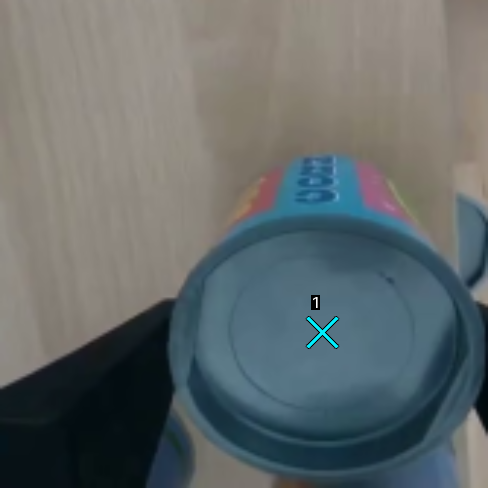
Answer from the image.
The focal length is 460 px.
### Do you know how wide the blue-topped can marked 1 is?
5.9 centimetres

